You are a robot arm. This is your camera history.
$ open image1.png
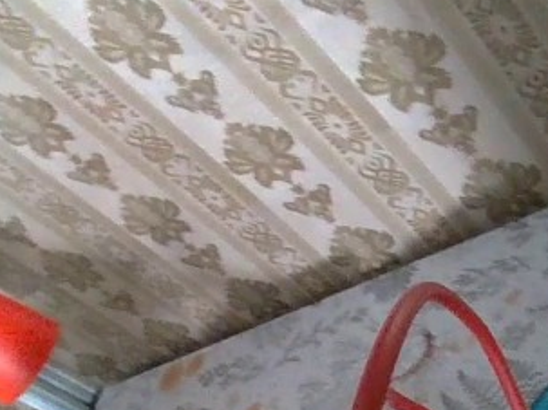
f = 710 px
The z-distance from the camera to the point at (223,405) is 68 cm.
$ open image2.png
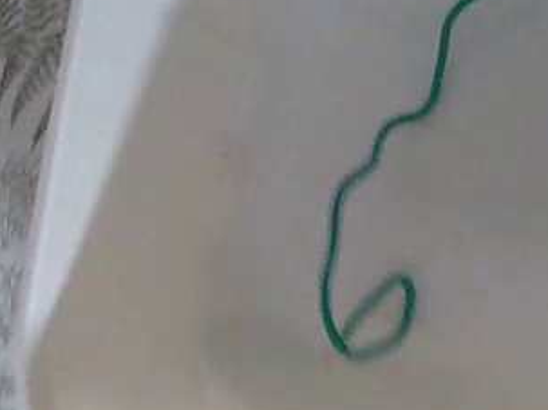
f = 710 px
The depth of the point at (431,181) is 21 cm.
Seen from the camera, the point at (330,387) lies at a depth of 21 cm.
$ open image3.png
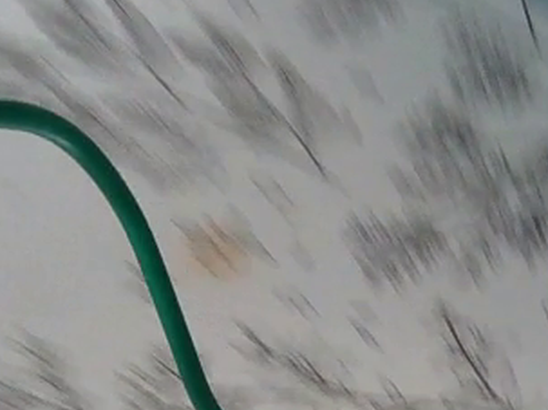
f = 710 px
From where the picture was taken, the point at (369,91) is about 14 cm away.
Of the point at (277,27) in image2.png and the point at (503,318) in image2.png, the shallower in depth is the point at (503,318) in image2.png.
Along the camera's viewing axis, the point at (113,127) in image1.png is 59 cm out.
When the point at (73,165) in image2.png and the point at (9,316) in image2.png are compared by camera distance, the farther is the point at (9,316) in image2.png.
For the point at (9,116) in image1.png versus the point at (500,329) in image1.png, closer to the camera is the point at (500,329) in image1.png.
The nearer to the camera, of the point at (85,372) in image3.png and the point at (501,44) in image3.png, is the point at (501,44) in image3.png.
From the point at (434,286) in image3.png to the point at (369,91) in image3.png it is 4 cm.
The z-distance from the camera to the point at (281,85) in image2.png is 24 cm.
